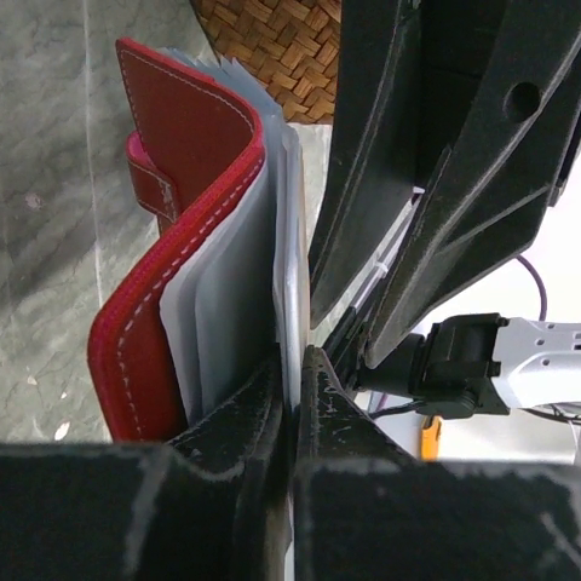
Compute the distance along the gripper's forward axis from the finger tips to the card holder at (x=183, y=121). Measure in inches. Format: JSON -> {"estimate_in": 1.9}
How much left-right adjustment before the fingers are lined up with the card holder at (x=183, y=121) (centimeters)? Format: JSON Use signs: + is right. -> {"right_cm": -3.4}
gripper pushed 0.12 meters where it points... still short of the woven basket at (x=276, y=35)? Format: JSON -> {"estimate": true}
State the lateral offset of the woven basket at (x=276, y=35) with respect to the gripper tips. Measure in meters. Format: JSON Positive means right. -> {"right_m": -0.019}
